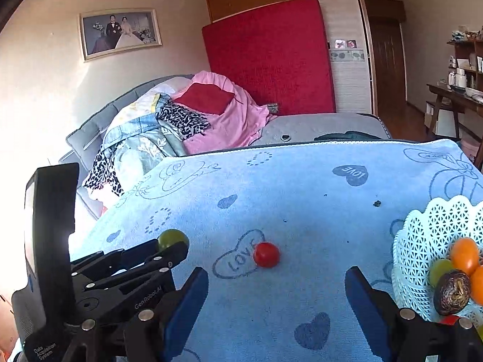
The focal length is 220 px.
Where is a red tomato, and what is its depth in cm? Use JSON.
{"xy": [266, 254], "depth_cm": 23.1}
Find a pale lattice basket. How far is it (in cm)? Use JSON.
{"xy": [427, 236], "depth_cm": 18.4}
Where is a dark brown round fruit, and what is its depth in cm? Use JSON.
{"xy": [451, 297], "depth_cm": 12.6}
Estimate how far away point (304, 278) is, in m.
0.221
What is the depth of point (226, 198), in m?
0.365
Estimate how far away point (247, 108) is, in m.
1.856
